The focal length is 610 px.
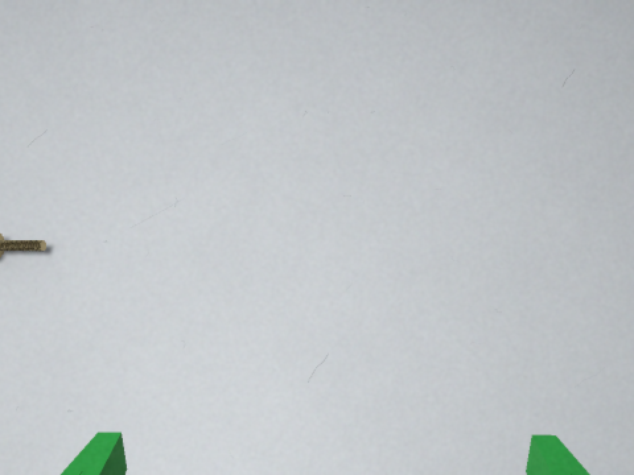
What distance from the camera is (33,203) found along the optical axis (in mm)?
347

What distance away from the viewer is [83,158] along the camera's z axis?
1.182 ft

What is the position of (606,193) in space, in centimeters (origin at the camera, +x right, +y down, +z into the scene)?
(15.1, -2.3, 31.7)

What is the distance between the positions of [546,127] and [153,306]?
0.766 ft

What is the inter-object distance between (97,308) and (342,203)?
13.7 cm

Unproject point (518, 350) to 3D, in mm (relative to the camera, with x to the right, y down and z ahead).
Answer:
(92, 52, 280)

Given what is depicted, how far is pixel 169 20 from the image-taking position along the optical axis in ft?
1.358

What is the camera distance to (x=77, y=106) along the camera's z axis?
382 millimetres

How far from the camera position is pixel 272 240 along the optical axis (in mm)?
321

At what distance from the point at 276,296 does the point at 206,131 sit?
11.7cm

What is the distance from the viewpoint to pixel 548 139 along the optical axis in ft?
1.107

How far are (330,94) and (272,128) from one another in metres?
0.042

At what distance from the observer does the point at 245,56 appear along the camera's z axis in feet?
1.282

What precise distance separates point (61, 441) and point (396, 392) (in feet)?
0.502

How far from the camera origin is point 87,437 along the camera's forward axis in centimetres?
27.8

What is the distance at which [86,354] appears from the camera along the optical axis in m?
0.299

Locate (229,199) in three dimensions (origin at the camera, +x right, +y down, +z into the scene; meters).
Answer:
(-0.048, -0.021, 0.336)
